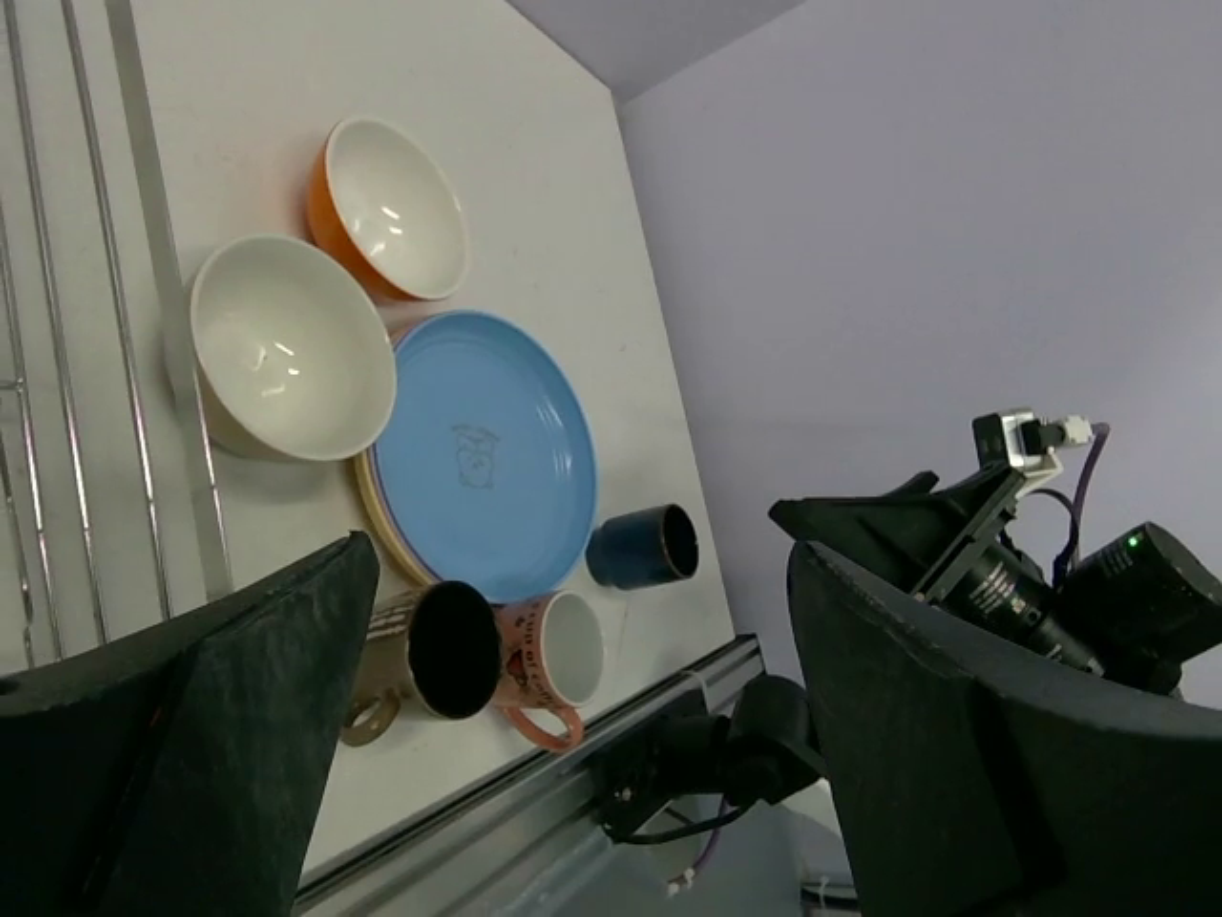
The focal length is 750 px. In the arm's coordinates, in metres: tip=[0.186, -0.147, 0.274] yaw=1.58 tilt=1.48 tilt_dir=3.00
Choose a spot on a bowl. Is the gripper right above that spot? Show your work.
Bowl: at (294, 358)
Going straight down, the gripper lands: left of the picture
Offset right in the picture ≈ 0.079 m
Offset up in the picture ≈ 0.204 m
Picture right, in the arm's axes = (cos(yaw), sin(yaw)) = (cos(1.58), sin(1.58)) = (-0.009, 1.000)
Picture up, in the arm's axes = (-sin(yaw), cos(yaw)) = (-1.000, -0.009)
Move = offset right × picture right + offset up × picture up = 0.079 × (-0.009, 1.000) + 0.204 × (-1.000, -0.009) = (-0.205, 0.077) m
Target = tip + move = (0.186, -0.147) + (-0.205, 0.077) = (-0.019, -0.070) m
Distance to move = √((-0.205)² + 0.077²) = 0.219 m
Lined up (within 0.02 m)? 0.219 ≥ 0.02, so no
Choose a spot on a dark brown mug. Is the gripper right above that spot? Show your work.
Dark brown mug: at (430, 658)
Going straight down, the gripper lands: left of the picture
Offset right in the picture ≈ 0.167 m
Offset up in the picture ≈ 0.044 m
Picture right, in the arm's axes = (cos(yaw), sin(yaw)) = (cos(1.58), sin(1.58)) = (-0.009, 1.000)
Picture up, in the arm's axes = (-sin(yaw), cos(yaw)) = (-1.000, -0.009)
Move = offset right × picture right + offset up × picture up = 0.167 × (-0.009, 1.000) + 0.044 × (-1.000, -0.009) = (-0.046, 0.167) m
Target = tip + move = (0.186, -0.147) + (-0.046, 0.167) = (0.140, 0.020) m
Distance to move = √((-0.046)² + 0.167²) = 0.173 m
Lined up (within 0.02 m)? 0.173 ≥ 0.02, so no
